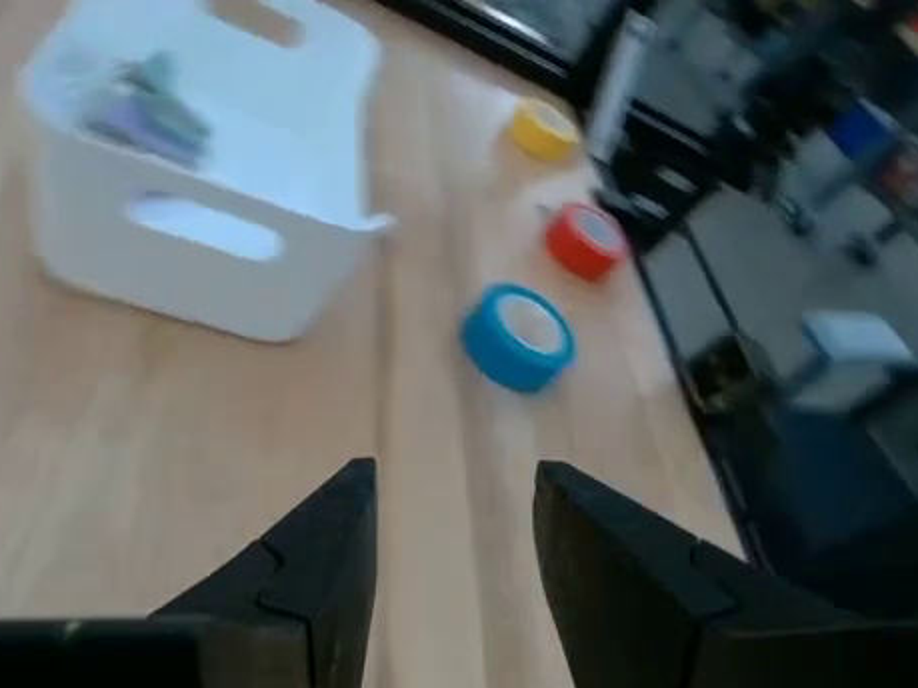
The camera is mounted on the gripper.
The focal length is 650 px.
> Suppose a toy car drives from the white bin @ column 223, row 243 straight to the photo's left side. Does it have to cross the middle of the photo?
no
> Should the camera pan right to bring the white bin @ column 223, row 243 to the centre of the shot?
no
